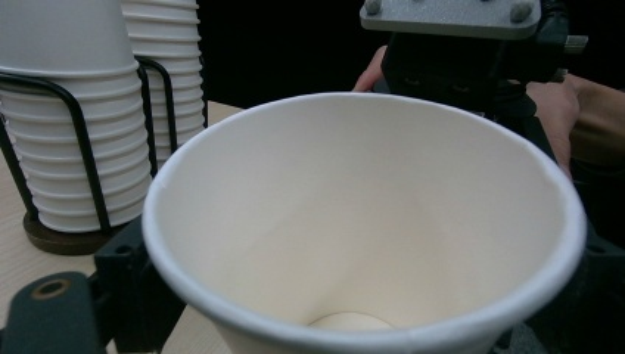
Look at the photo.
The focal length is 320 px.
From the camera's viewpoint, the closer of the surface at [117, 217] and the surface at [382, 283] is the surface at [382, 283].
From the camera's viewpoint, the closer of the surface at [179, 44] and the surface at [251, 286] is the surface at [251, 286].
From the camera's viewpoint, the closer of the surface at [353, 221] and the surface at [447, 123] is the surface at [447, 123].
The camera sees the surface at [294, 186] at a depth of 106 millimeters.
